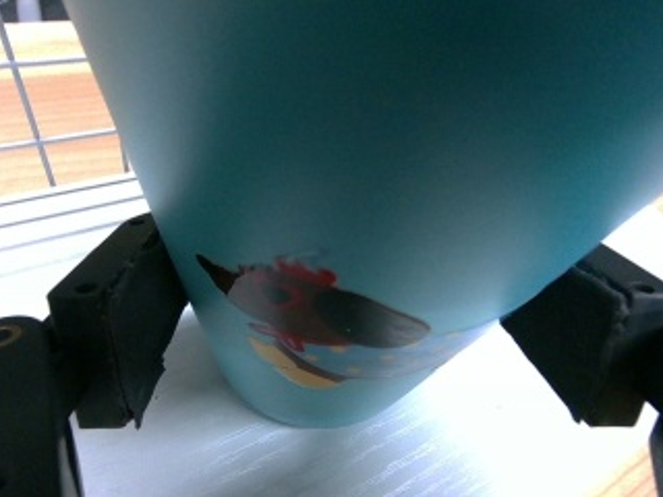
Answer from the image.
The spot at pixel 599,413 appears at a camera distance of 82 mm.
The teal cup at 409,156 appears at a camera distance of 40 mm.
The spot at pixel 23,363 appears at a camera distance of 60 mm.
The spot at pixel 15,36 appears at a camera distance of 232 mm.
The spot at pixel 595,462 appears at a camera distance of 151 mm.
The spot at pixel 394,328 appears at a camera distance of 64 mm.
